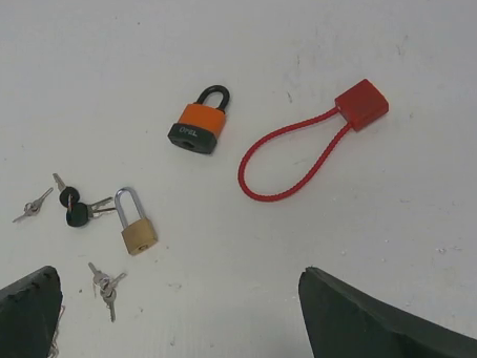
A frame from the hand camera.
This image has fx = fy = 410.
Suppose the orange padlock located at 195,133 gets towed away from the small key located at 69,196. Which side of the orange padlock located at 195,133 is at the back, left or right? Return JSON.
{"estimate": "left"}
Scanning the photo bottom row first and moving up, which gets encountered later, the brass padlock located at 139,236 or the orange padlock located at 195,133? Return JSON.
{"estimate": "the orange padlock"}
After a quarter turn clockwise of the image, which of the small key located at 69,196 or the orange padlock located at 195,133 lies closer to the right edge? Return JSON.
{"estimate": "the orange padlock"}
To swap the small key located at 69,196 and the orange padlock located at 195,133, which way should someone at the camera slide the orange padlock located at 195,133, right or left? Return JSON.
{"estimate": "left"}
